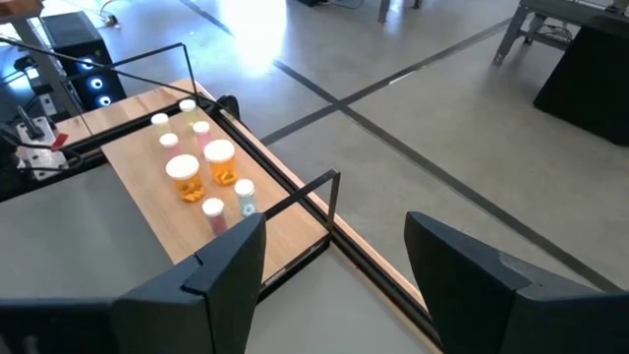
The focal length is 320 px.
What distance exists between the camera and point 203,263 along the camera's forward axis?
2.70 inches

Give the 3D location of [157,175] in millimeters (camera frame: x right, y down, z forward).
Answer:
(-256, -2, 537)

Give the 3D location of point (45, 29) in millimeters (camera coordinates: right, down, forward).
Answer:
(-1501, -840, 1798)

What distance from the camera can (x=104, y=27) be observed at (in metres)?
2.962

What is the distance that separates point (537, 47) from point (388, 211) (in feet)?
8.046

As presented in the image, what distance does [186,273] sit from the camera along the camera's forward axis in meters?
0.064

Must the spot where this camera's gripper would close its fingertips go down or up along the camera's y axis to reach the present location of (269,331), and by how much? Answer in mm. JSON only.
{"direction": "down", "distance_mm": 187}

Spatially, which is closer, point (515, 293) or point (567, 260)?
point (515, 293)

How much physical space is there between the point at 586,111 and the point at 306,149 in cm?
177.9

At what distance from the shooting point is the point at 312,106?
2179 millimetres

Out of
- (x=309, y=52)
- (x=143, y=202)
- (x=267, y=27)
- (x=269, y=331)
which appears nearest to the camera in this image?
(x=269, y=331)

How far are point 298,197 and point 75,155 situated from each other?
516 millimetres

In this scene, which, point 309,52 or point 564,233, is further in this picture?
point 309,52

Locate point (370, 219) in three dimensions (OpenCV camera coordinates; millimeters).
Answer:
(292, 209, 1545)

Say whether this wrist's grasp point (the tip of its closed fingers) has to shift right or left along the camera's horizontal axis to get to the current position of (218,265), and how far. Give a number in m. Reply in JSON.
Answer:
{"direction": "left", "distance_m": 0.030}

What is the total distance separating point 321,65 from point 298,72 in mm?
218

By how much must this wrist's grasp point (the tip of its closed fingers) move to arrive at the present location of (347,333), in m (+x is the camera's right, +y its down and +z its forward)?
(0.039, 0.188, 0.308)

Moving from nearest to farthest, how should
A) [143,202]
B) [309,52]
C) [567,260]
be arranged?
[143,202]
[567,260]
[309,52]

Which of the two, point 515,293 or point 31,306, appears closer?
point 31,306

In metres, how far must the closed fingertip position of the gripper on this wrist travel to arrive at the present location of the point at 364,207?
1.512

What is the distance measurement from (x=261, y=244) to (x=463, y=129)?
2.214 metres

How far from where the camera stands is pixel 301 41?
2.833 m

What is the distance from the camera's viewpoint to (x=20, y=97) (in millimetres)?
1843

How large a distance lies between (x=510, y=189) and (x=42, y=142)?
1.933 m

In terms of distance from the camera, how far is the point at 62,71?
160.4 centimetres

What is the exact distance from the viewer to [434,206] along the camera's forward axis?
5.293 ft

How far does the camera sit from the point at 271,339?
413 millimetres
